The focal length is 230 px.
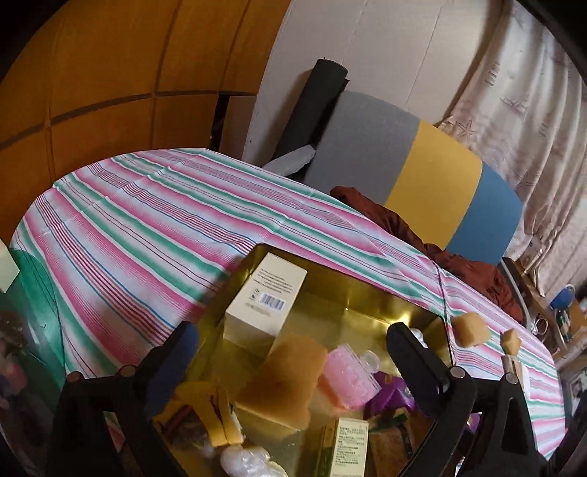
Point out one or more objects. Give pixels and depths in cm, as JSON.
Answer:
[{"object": "gold tin", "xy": [367, 304], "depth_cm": 28.3}, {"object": "pink roller", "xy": [348, 377], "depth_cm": 18.7}, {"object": "cream box", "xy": [264, 293], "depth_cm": 21.4}, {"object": "tan sponge", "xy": [282, 377], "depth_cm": 15.6}]

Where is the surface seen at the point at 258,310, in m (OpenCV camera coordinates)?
(-0.030, 0.048, 0.197)

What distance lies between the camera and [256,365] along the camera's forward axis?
0.21 metres

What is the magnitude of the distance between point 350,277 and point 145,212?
1.123 feet

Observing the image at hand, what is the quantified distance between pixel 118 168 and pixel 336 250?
1.784 ft

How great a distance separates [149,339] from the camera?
186 mm

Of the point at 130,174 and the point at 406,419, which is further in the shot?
the point at 130,174

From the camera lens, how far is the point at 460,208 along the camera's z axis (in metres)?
0.81

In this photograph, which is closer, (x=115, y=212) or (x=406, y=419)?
(x=406, y=419)

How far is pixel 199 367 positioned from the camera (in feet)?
0.60

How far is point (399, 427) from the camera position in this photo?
15.9 cm

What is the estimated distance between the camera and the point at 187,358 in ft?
0.29

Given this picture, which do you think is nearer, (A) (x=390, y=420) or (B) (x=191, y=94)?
(A) (x=390, y=420)

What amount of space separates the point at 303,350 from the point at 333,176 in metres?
0.91

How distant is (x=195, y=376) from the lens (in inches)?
6.87

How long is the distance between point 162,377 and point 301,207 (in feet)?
1.41

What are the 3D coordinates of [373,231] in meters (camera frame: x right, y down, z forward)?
(0.175, -0.054, 0.458)

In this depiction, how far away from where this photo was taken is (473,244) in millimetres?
845
